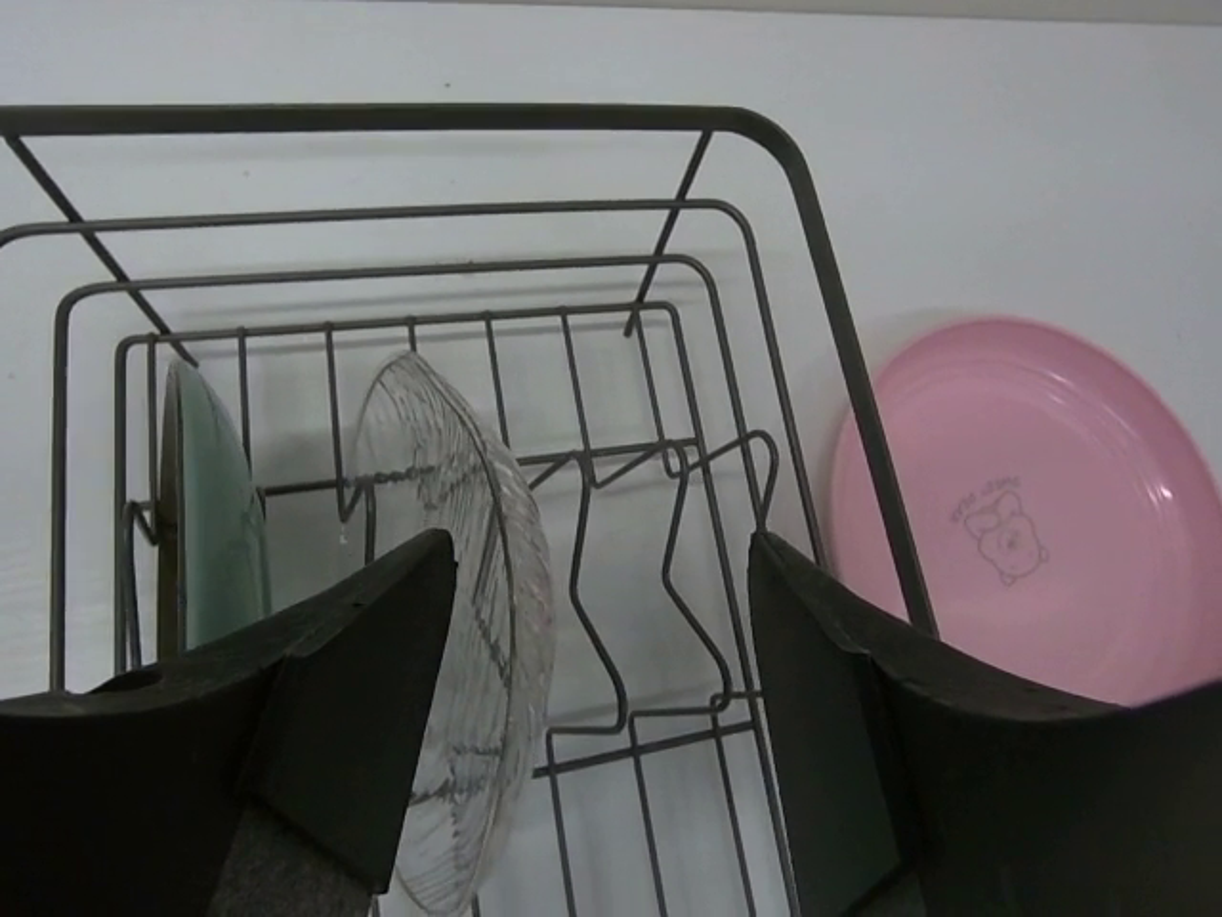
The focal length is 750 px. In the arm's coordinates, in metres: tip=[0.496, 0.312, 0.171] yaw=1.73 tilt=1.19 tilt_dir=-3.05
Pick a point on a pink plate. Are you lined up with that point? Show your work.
Pink plate: pixel (1062, 505)
Where the gripper would land if it went straight down: (551, 622)
Offset right in the picture ≈ 0.238 m
Offset up in the picture ≈ 0.057 m
Picture right, in the arm's axes = (cos(yaw), sin(yaw)) = (cos(1.73), sin(1.73)) = (-0.159, 0.987)
Picture up, in the arm's axes = (-sin(yaw), cos(yaw)) = (-0.987, -0.159)
Move = offset right × picture right + offset up × picture up = 0.238 × (-0.159, 0.987) + 0.057 × (-0.987, -0.159) = (-0.094, 0.226) m
New position = tip + move = (0.496, 0.312) + (-0.094, 0.226) = (0.402, 0.538) m
Distance to move = √((-0.094)² + 0.226²) = 0.245 m
Lined up (within 0.02 m)? 0.245 ≥ 0.02, so no
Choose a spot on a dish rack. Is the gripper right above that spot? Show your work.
Dish rack: pixel (680, 342)
Where the gripper would land if it went straight down: (551, 622)
Offset right in the picture ≈ 0.053 m
Offset up in the picture ≈ 0.122 m
Picture right, in the arm's axes = (cos(yaw), sin(yaw)) = (cos(1.73), sin(1.73)) = (-0.159, 0.987)
Picture up, in the arm's axes = (-sin(yaw), cos(yaw)) = (-0.987, -0.159)
Move = offset right × picture right + offset up × picture up = 0.053 × (-0.159, 0.987) + 0.122 × (-0.987, -0.159) = (-0.129, 0.033) m
New position = tip + move = (0.496, 0.312) + (-0.129, 0.033) = (0.367, 0.345) m
Distance to move = √((-0.129)² + 0.033²) = 0.133 m
Lined up (within 0.02 m)? 0.133 ≥ 0.02, so no
